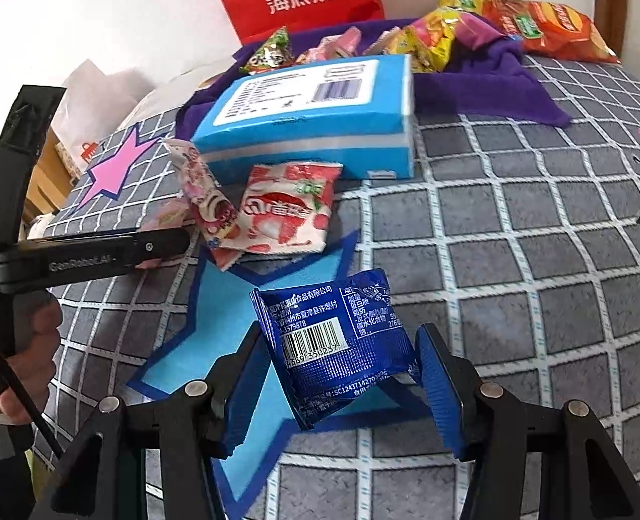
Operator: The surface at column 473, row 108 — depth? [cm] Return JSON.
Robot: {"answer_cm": 21.3}
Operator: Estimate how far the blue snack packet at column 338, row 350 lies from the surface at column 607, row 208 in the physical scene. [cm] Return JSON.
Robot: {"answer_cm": 19.4}
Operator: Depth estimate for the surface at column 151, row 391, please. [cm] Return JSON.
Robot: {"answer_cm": 15.7}
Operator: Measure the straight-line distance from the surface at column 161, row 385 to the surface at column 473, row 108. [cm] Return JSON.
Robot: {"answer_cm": 30.4}
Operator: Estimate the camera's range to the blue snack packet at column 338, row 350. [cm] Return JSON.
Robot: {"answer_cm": 10.1}
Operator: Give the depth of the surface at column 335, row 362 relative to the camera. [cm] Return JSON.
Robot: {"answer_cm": 10.0}
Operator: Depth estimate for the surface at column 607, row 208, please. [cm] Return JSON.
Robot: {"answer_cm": 13.6}
